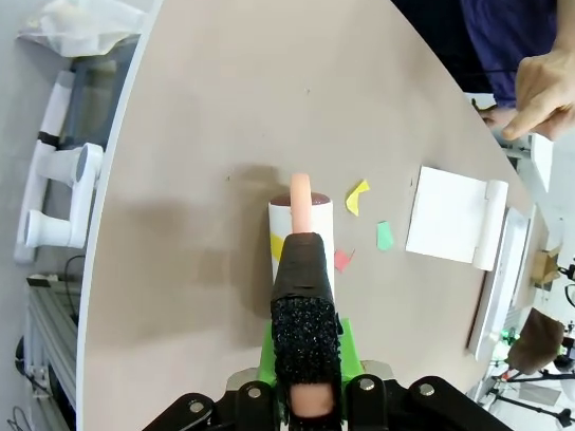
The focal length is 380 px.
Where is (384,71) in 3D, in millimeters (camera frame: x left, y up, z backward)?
(-93, 142, -348)

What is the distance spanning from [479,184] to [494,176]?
1.051ft

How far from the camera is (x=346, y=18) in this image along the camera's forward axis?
0.975 ft

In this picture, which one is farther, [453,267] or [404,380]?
[453,267]

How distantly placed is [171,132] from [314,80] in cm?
12.7

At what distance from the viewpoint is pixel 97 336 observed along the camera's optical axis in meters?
0.190

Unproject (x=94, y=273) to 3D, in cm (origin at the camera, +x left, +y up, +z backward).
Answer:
(10.3, -2.9, -18.5)

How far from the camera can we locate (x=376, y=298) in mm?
405

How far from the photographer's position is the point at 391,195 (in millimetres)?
392

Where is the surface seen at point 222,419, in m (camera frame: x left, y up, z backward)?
(0.019, -0.057, -0.096)

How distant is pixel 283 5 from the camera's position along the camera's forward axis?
246 mm

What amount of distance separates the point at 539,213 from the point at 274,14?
95.87 inches

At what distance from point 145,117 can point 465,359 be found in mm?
857

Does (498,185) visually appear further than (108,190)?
Yes

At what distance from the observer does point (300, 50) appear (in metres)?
0.266

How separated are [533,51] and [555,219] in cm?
367.0

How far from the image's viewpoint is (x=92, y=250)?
0.606 feet

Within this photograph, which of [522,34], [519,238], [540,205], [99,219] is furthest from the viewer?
[540,205]

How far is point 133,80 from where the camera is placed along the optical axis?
0.184 m

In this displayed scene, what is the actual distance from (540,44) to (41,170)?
0.981m

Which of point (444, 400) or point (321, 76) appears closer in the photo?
point (444, 400)

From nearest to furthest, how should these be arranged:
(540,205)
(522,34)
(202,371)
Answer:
(202,371)
(522,34)
(540,205)

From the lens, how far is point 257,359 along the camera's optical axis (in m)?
0.286
